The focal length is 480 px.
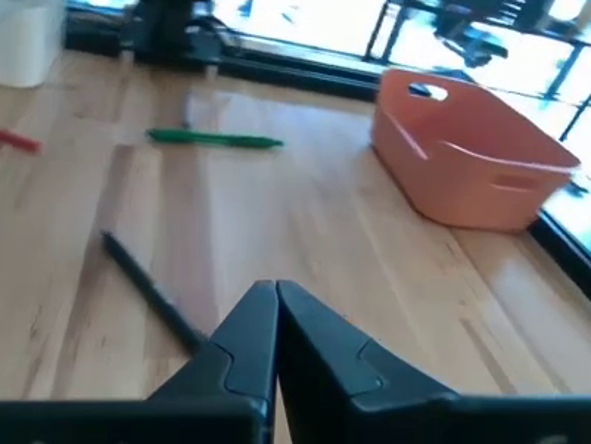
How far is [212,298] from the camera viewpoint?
0.304 m

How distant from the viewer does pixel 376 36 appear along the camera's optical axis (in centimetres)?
289.8

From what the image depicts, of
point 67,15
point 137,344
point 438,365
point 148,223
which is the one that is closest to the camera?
point 137,344

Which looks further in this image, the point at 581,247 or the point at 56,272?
the point at 581,247

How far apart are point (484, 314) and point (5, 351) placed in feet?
1.055

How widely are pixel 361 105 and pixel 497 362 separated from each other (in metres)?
0.415

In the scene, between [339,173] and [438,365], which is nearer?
[438,365]

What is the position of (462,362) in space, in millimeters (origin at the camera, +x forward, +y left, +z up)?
(327, -107, -91)

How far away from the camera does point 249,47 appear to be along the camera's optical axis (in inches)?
27.35

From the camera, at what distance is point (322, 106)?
0.622 meters

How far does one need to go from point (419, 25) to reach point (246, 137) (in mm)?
3454

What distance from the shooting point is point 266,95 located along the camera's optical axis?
60.5cm

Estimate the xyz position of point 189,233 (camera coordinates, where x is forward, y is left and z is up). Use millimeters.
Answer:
(349, 79, -9)

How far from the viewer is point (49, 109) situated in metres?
0.433

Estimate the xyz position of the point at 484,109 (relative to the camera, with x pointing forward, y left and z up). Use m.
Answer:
(0.580, -0.214, 0.129)

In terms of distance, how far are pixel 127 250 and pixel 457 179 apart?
28.0 cm

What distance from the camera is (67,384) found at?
0.744 ft

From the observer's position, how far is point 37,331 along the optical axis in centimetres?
24.4

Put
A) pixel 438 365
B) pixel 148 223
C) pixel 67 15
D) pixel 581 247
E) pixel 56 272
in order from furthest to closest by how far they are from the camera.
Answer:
pixel 67 15 → pixel 581 247 → pixel 148 223 → pixel 438 365 → pixel 56 272

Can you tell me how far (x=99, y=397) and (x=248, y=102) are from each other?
1.374ft

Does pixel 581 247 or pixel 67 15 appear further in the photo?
pixel 67 15

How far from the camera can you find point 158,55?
0.574 meters

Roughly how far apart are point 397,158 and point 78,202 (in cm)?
31.1
